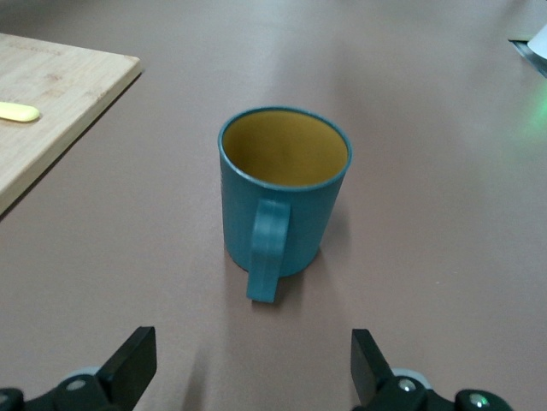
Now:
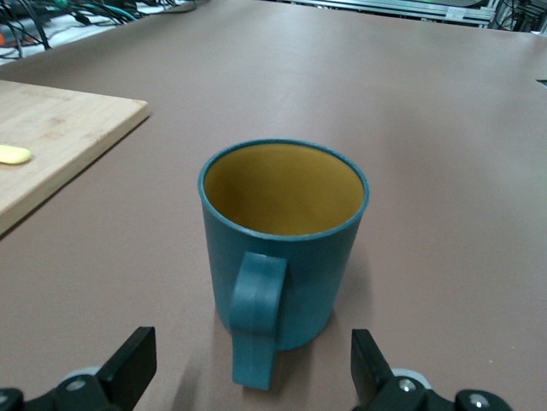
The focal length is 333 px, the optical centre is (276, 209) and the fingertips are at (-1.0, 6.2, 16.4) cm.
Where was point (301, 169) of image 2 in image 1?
[297, 132]
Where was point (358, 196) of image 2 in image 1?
[343, 155]
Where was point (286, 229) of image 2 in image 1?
[288, 181]
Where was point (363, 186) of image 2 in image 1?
[347, 148]
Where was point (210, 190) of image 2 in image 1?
[228, 149]
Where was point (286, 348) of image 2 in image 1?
[284, 275]
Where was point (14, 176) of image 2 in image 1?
[28, 134]
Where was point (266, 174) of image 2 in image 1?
[268, 135]
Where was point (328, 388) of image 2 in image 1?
[316, 302]
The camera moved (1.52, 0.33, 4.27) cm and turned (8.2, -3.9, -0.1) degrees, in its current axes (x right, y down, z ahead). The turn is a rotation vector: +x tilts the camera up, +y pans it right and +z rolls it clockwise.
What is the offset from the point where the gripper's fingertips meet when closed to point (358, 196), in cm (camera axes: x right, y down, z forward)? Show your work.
Same point in image 1: (343, 155)
Lens distortion: small
Without the rotation = (343, 155) rotated by (-8.2, 3.9, 0.1) degrees = (366, 203)
Parallax in x = 366 − 358 = 8 px, too small to triangulate
Estimated depth ≈ 16.0 cm
Right of the camera = (x − centre x) × depth ÷ focal length = (358 − 276) × 16.0 ÷ 333 = 3.9 cm
Down from the camera = (y − centre y) × depth ÷ focal length = (196 − 209) × 16.0 ÷ 333 = -0.6 cm
From the fingertips = (right, down, depth) − fingertips = (3.9, -0.6, 16.0) − (-1.0, 6.2, 16.4) = (4.9, -6.8, -0.4) cm
Between the fingers? no
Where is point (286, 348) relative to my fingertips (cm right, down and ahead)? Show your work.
Same point in image 1: (284, 275)
Lens distortion: small
Without the rotation = (284, 275) rotated by (-8.2, 3.9, 0.1) degrees = (307, 327)
Parallax in x = 307 − 286 = 21 px
Pixels from centre = 307 − 276 = 31 px
Depth = (focal length × move right − pixels from centre × move ahead) ÷ parallax = (333 × 1.52 − 31 × 4.27) ÷ 21 = (506.16 − 132.37) ÷ 21 = 373.79 ÷ 21 = 17.8 cm
Right of the camera = (x − centre x) × depth ÷ focal length = (286 − 276) × 17.8 ÷ 333 = 0.5 cm
Down from the camera = (y − centre y) × depth ÷ focal length = (348 − 209) × 17.8 ÷ 333 = 7.4 cm
From the fingertips = (right, down, depth) − fingertips = (0.5, 7.4, 17.8) − (-1.0, 6.2, 16.4) = (1.5, 1.2, 1.4) cm
Between the fingers? maybe
